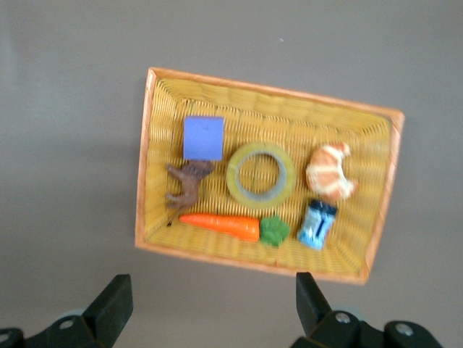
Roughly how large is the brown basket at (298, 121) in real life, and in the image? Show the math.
Real span ≈ 39.3 cm
Edge pixels: (139, 157), (389, 199)
Span in the image = sqrt((389 - 139)^2 + (199 - 157)^2) = 254 px
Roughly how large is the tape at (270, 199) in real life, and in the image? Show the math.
Real span ≈ 11.5 cm
Edge pixels: (226, 175), (295, 175)
Span in the image = 295 - 226 = 69 px
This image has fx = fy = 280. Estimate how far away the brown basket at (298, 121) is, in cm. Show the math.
Depth = focal length * real span / span in the image = 280 * 39.3 / 254 = 43.3 cm
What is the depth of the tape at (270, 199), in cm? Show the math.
Depth = focal length * real span / span in the image = 280 * 11.5 / 69 = 46.7 cm
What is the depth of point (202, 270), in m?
0.507
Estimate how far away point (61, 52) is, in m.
0.459
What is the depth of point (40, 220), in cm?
49.4
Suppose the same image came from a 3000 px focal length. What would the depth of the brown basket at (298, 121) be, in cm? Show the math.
Depth = focal length * real span / span in the image = 3000 * 39.3 / 254 = 464.2 cm
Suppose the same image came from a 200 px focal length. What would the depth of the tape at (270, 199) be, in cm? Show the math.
Depth = focal length * real span / span in the image = 200 * 11.5 / 69 = 33.3 cm
